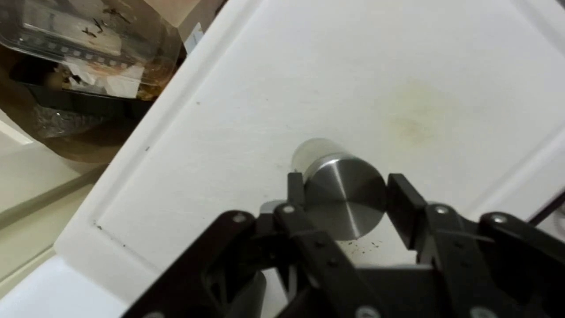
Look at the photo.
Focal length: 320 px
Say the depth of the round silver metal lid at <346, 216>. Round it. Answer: 6 inches.
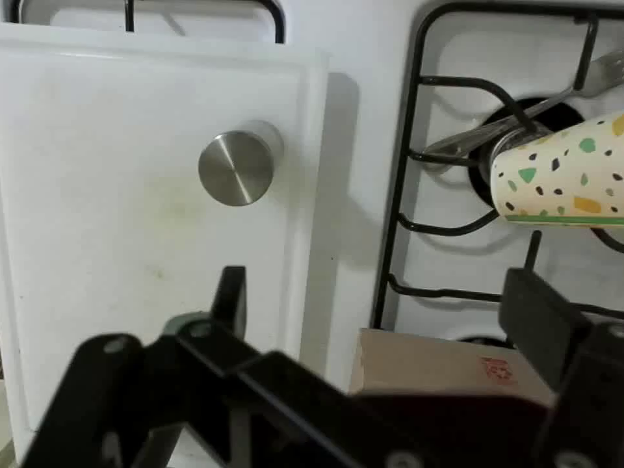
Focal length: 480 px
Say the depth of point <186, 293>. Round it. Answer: 16 inches.
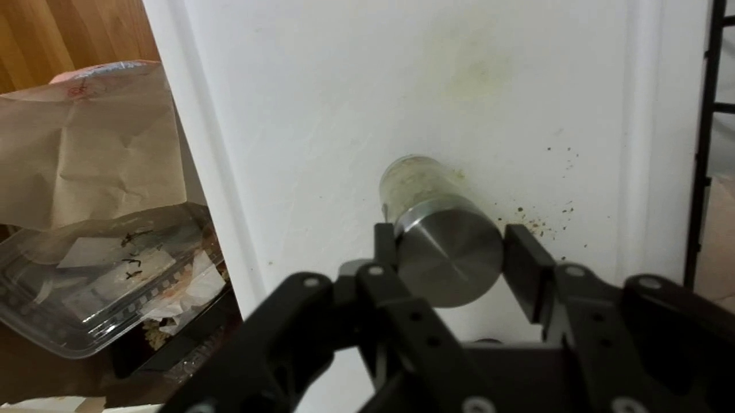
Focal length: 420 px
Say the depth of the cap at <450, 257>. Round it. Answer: 6 inches.
